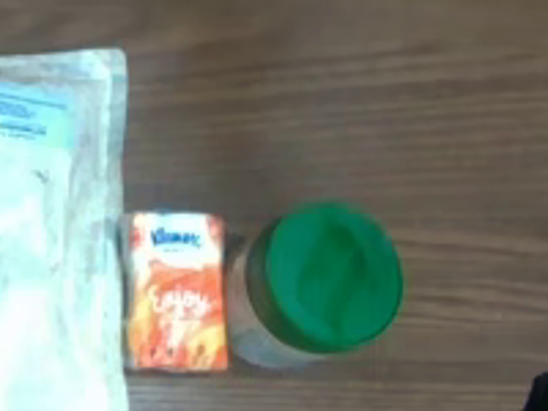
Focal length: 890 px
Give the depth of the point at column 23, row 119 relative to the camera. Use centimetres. 43 cm.
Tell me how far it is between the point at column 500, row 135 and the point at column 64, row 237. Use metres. 0.29 m.
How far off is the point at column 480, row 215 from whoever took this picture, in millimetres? 559 mm.
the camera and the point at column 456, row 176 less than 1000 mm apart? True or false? True.
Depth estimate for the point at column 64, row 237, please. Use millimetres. 435 mm.
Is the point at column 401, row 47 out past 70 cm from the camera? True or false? False.
